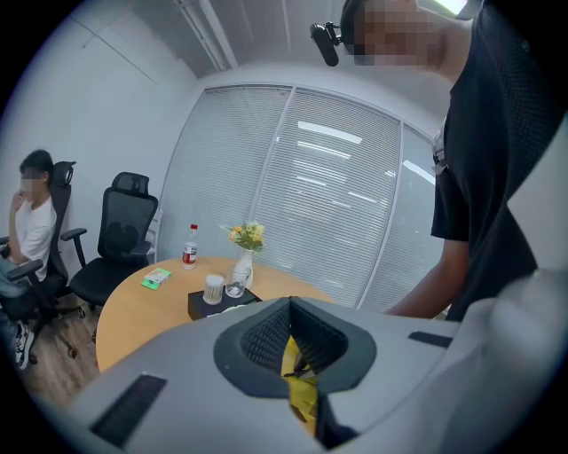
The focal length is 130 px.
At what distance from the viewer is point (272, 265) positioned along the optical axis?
3.468 feet

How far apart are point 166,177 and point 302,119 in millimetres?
1527

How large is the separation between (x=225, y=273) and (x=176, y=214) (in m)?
1.01

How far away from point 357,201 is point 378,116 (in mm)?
931

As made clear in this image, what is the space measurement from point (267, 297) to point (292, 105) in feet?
4.99

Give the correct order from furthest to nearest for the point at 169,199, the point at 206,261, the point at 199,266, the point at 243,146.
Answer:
the point at 169,199, the point at 243,146, the point at 206,261, the point at 199,266

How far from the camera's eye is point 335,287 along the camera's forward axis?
102.3 cm

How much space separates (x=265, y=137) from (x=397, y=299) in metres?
1.93

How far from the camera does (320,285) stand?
1.03 meters

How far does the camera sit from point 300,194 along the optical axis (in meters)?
1.01

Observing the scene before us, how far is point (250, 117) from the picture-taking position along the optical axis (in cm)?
102.7

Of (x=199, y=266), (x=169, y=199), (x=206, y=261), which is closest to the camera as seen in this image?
(x=199, y=266)

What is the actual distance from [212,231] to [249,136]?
0.91 meters

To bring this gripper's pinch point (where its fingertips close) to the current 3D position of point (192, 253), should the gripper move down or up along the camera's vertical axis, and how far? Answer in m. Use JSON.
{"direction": "down", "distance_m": 0.072}

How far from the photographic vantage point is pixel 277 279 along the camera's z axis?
80.5cm

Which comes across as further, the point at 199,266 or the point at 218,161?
the point at 218,161

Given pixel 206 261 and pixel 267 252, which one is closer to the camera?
pixel 206 261

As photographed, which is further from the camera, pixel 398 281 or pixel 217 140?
pixel 217 140

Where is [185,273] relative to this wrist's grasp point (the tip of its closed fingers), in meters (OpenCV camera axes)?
(-0.482, 0.164, 0.420)

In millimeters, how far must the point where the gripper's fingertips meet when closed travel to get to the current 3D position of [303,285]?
793

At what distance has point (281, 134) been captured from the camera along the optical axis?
3.300 feet

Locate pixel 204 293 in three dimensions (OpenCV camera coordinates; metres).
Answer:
(-0.239, 0.194, 0.340)

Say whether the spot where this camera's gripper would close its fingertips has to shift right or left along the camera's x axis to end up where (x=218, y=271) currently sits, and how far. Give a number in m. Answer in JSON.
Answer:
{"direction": "left", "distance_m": 0.369}

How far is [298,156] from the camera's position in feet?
3.29

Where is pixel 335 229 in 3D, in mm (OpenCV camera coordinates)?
(387, 11, 1001)

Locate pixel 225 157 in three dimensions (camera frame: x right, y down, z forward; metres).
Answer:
(-0.533, -0.637, 1.067)

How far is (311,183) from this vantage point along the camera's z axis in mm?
1000
